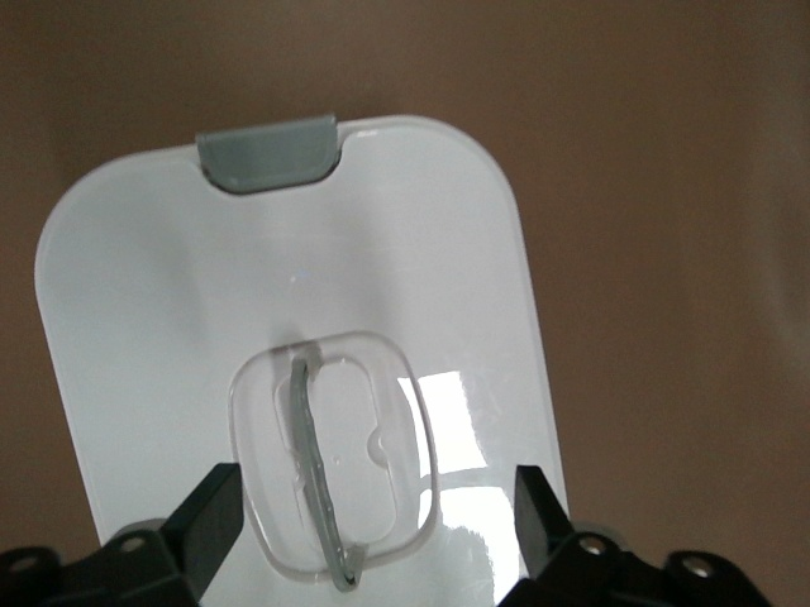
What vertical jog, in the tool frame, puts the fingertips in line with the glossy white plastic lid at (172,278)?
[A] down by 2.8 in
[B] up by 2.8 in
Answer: B
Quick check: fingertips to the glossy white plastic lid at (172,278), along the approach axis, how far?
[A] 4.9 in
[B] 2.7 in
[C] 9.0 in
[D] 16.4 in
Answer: B
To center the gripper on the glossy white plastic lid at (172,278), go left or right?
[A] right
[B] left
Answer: B
